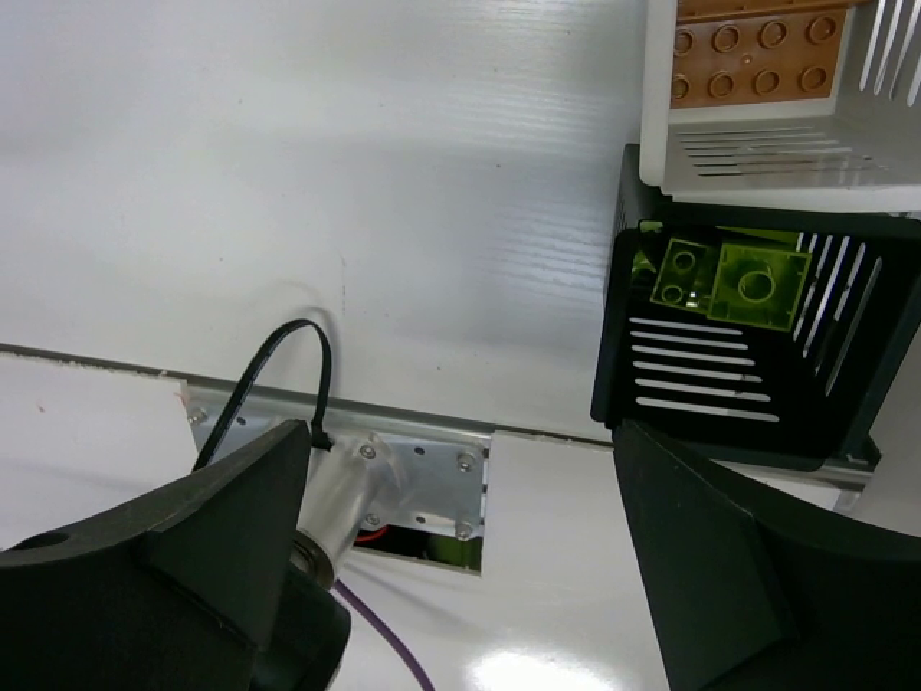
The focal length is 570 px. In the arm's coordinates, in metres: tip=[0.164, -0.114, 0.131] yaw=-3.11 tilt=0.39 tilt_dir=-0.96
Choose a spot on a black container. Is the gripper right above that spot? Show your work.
Black container: pixel (691, 377)
Going straight down, the gripper lands at: (531, 243)
Error right in the picture ≈ 0.074 m
Error up in the picture ≈ -0.028 m
Picture right, in the arm's axes = (cos(yaw), sin(yaw)) = (cos(-3.11), sin(-3.11)) = (-1.000, -0.032)
Picture up, in the arm's axes = (-sin(yaw), cos(yaw)) = (0.032, -1.000)
Move = error right * picture right + error up * picture up = 0.074 * (-1.000, -0.032) + (-0.028) * (0.032, -1.000) = (-0.075, 0.026) m
Goal = tip + move = (0.164, -0.114) + (-0.075, 0.026) = (0.089, -0.088) m
Length of the move = sqrt((-0.075)^2 + 0.026^2) = 0.079 m
Lined up (within 0.02 m)? 0.079 >= 0.02, so no
